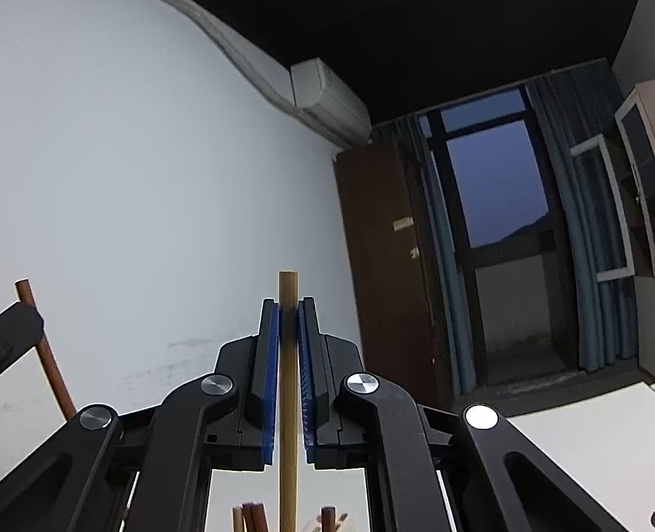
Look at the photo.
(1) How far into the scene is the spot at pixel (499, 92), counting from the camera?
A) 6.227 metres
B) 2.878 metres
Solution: B
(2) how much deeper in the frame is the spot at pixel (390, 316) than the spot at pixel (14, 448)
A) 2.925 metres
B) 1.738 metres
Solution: B
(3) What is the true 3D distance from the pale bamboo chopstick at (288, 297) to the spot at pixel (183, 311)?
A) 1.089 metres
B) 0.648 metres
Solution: A
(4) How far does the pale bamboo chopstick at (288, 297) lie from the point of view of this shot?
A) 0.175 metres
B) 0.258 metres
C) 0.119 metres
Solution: C
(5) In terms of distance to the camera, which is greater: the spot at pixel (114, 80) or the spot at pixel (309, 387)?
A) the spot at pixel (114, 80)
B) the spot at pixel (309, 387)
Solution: A
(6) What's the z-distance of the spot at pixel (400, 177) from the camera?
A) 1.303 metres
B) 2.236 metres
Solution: B
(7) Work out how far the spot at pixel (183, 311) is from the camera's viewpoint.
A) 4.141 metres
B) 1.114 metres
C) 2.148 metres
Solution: B
